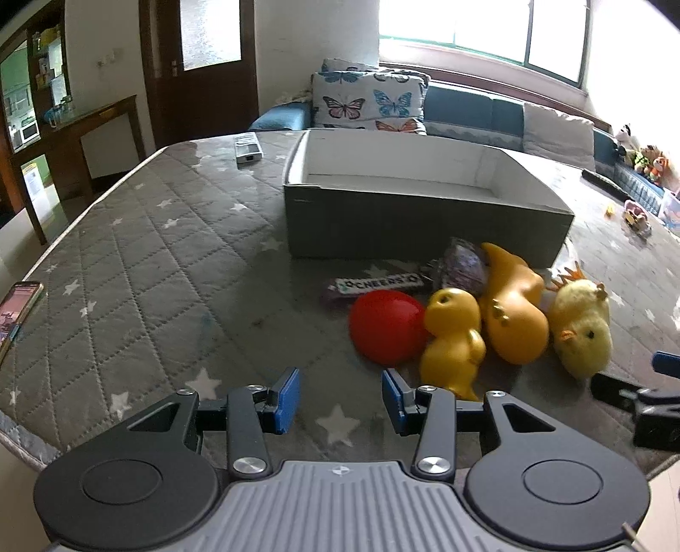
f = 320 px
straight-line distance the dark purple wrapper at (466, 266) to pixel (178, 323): 22 centimetres
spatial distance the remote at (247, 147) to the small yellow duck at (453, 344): 48 centimetres
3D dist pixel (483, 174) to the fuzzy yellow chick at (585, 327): 30 centimetres
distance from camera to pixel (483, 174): 40 centimetres
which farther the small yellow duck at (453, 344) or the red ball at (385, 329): The red ball
